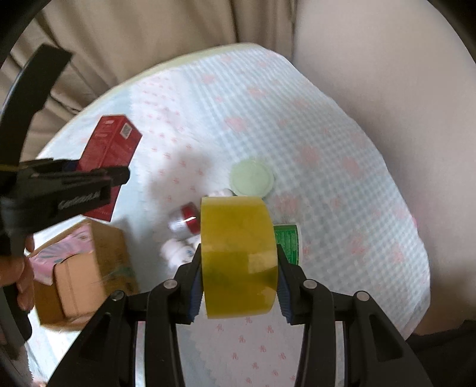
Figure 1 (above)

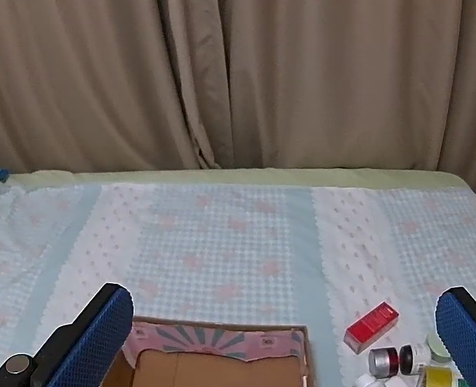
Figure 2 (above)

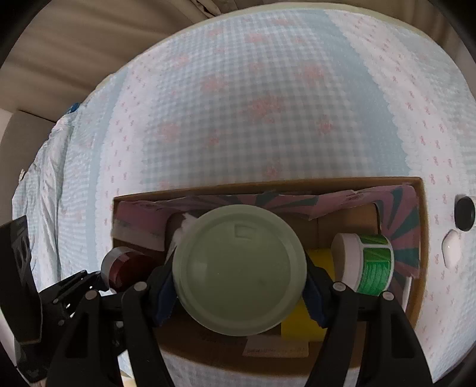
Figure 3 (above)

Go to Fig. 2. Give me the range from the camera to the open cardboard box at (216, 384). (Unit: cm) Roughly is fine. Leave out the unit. 58
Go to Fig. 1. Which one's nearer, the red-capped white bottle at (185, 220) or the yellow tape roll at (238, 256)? yellow tape roll
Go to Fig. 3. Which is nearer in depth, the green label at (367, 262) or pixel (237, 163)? green label at (367, 262)
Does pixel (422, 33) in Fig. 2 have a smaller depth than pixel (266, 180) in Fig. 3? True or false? False
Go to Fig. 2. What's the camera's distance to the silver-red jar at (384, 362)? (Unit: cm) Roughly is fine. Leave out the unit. 55
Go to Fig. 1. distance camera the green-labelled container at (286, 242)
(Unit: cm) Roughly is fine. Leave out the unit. 22
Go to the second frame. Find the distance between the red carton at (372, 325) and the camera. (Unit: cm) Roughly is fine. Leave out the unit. 61
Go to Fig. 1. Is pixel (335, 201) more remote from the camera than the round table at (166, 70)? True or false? False
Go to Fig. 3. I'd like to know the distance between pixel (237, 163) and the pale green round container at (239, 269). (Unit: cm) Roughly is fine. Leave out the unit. 18
